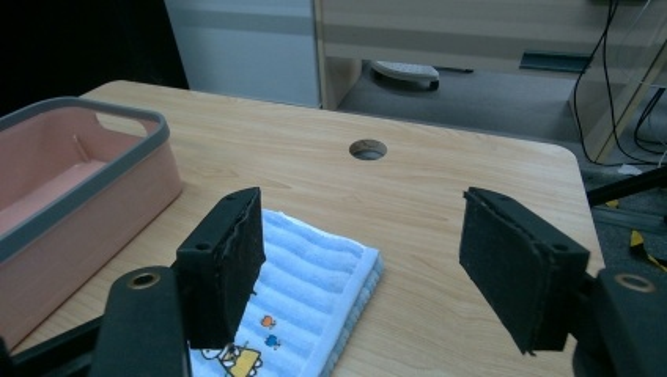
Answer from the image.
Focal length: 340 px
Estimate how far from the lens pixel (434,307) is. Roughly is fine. Approx. 274 millimeters.
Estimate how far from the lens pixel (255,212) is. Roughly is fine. Approx. 92 millimeters.
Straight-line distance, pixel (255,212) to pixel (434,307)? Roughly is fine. Approx. 228 millimeters.
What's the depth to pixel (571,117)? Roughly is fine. Approx. 1571 millimeters.
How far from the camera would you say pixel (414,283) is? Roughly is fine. Approx. 291 millimeters.
